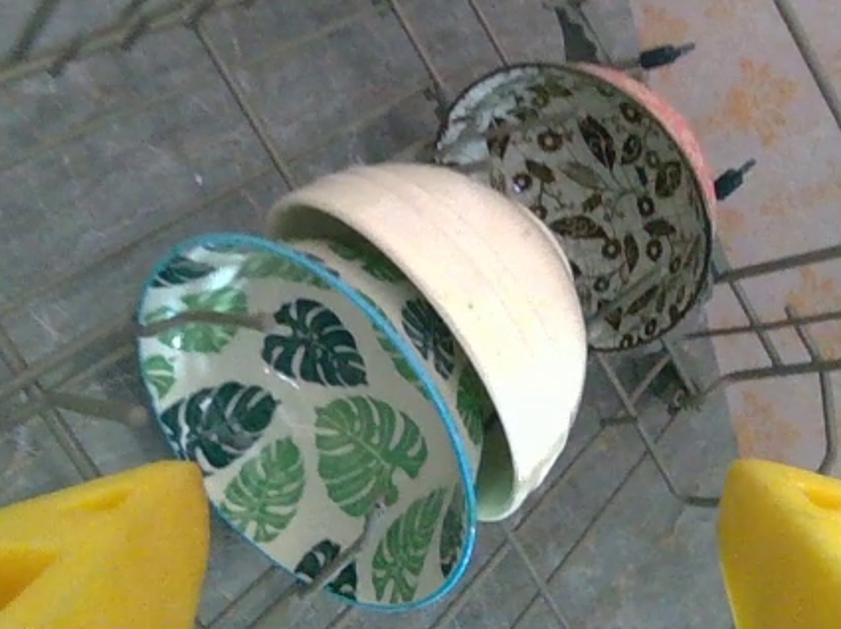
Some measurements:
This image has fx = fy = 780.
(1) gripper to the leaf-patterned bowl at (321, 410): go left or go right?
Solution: From the hand's current position, the leaf-patterned bowl at (321, 410) is to the left.
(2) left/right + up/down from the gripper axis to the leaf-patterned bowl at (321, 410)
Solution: To line the gripper up with the leaf-patterned bowl at (321, 410) in its own frame, it should move 0.050 m left and 0.112 m down.
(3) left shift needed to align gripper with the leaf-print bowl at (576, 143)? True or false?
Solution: False.
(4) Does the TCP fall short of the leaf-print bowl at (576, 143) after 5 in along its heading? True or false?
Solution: True.
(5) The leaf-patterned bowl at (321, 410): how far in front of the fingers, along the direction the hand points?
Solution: In the gripper's forward direction, the gap from the tips to the leaf-patterned bowl at (321, 410) measures 0.146 m.
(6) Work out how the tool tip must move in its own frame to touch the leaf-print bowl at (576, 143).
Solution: The TCP reaches the leaf-print bowl at (576, 143) after a tool-frame translation of 0.048 m right, 0.047 m down and 0.239 m forward.
